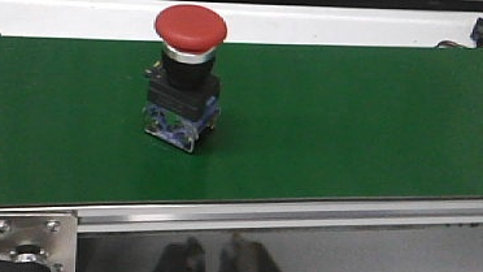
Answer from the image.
Prompt: Judging by the image, how wide do you think the red button at pixel (x=191, y=29) is? Answer in millimeters. A rough figure will do. Number only.
Response: 36

Prompt: Looking at this photo, what's the depth of the red button at pixel (x=191, y=29)? Answer in millimeters. A rough figure will do. Number only.
Response: 326

